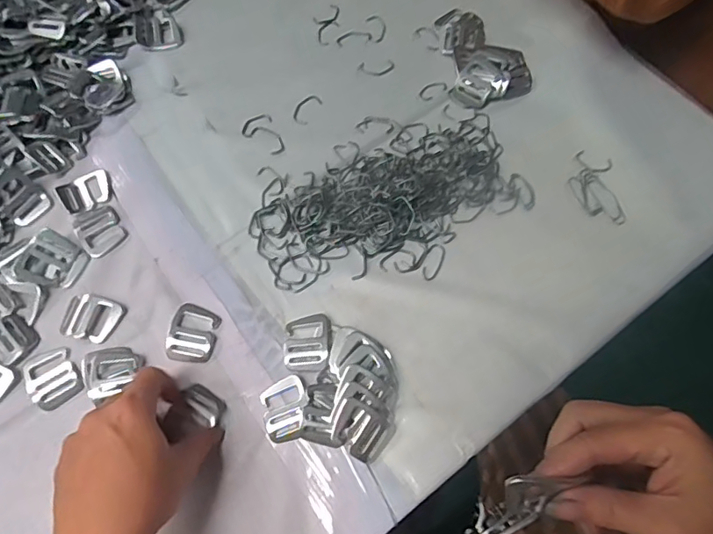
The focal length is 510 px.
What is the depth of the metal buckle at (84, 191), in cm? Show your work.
Edge pixels: (62, 203), (111, 181)
Actual size ~ 4.8 cm
Apparent size = sqrt((111 - 62)**2 + (203 - 181)**2) = 54 px
Depth = focal length * actual size / apparent size = 510 * 4.8 / 54 = 45.3 cm
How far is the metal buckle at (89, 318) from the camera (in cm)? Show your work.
Edge pixels: (66, 310), (118, 325)
Actual size ~ 4.4 cm
Apparent size = sqrt((118 - 66)**2 + (325 - 310)**2) = 54 px
Depth = focal length * actual size / apparent size = 510 * 4.4 / 54 = 41.6 cm
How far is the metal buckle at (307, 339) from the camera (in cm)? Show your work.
Edge pixels: (308, 315), (308, 371)
Actual size ~ 4.5 cm
Apparent size = 371 - 315 = 56 px
Depth = focal length * actual size / apparent size = 510 * 4.5 / 56 = 41.0 cm
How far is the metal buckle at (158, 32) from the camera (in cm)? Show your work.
Edge pixels: (134, 32), (182, 32)
Actual size ~ 5.0 cm
Apparent size = 182 - 134 = 48 px
Depth = focal length * actual size / apparent size = 510 * 5.0 / 48 = 53.1 cm
